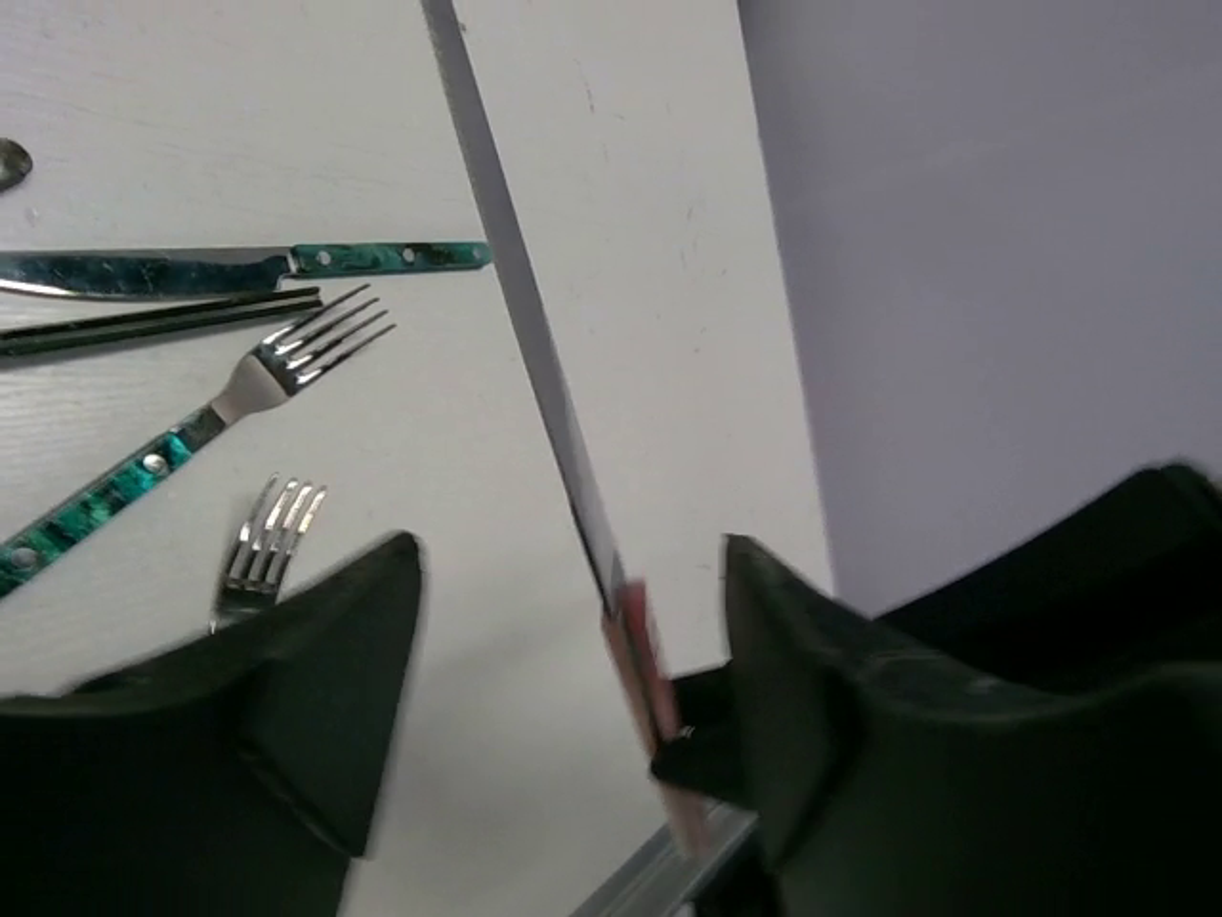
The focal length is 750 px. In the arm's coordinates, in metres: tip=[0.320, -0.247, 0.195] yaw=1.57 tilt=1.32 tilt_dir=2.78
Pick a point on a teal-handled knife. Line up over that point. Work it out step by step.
Teal-handled knife: pixel (163, 272)
Spot straight below the gripper: (159, 591)
Gap right in the image ≈ -0.017 m
Gap up in the image ≈ 0.111 m
Image right, in the arm's axes = (cos(yaw), sin(yaw)) = (cos(1.57), sin(1.57)) = (0.001, 1.000)
Image up, in the arm's axes = (-sin(yaw), cos(yaw)) = (-1.000, 0.001)
Move = gap right × image right + gap up × image up = -0.017 × (0.001, 1.000) + 0.111 × (-1.000, 0.001) = (-0.111, -0.017) m
New position = tip + move = (0.320, -0.247) + (-0.111, -0.017) = (0.209, -0.264) m
Distance to move = √((-0.111)² + (-0.017)²) = 0.112 m
Already lined up (within 0.02 m)? 0.112 ≥ 0.02, so no
